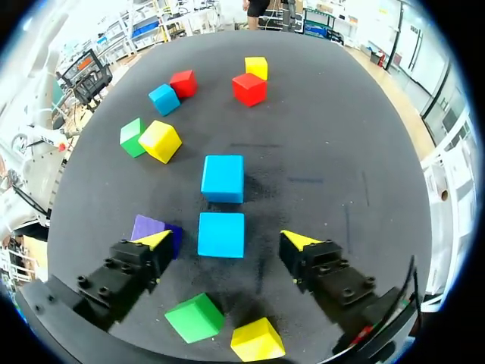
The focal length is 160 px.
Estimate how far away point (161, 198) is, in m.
0.146
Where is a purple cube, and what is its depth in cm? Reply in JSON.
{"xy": [148, 228], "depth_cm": 10.4}
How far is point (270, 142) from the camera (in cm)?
16.0
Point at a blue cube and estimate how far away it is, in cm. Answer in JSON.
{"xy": [221, 234], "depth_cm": 9.9}
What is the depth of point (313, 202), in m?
0.130
